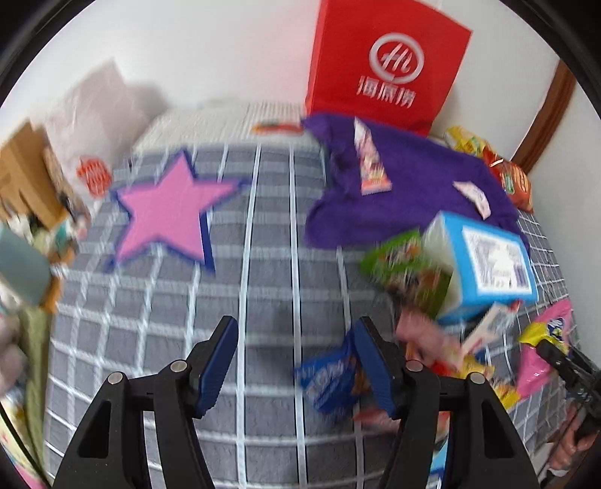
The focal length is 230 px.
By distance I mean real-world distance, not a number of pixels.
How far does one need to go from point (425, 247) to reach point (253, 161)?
221 mm

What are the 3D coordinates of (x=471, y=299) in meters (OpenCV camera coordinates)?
(0.142, 0.030, 0.145)

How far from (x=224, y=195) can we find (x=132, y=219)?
0.364 feet

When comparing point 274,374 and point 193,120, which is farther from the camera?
point 193,120

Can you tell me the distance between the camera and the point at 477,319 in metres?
0.19

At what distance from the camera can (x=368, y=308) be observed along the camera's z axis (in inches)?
7.48

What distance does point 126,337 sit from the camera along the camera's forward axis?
14.9 cm

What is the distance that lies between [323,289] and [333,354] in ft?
0.19

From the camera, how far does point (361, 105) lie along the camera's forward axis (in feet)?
0.98

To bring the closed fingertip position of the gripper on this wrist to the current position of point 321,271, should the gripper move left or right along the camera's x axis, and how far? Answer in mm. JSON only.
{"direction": "right", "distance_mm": 22}

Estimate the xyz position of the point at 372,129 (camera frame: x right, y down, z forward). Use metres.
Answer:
(0.118, -0.205, 0.303)

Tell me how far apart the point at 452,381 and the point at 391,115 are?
0.39m

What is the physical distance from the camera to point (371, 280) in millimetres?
204

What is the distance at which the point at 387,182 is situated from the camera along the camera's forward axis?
255 mm

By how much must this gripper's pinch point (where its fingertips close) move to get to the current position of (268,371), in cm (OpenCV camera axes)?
(-2.0, 4.6, 2.6)

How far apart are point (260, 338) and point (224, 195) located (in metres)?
0.16

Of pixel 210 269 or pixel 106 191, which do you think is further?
pixel 106 191

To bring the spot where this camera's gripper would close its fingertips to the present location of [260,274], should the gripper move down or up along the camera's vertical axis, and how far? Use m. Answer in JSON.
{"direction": "up", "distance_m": 0.024}

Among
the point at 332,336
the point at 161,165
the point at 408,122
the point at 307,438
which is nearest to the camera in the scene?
the point at 307,438

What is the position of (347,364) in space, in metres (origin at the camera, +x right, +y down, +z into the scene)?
(0.036, 0.071, 0.147)

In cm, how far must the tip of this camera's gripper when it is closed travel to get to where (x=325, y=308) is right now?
6.1

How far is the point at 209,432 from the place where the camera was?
12.5cm

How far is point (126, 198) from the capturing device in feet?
0.73

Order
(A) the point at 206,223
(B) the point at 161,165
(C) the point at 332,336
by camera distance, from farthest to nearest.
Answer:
1. (B) the point at 161,165
2. (A) the point at 206,223
3. (C) the point at 332,336

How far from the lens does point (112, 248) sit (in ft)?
0.62

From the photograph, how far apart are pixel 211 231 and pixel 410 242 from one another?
18.8cm

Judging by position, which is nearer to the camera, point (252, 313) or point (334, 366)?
point (334, 366)
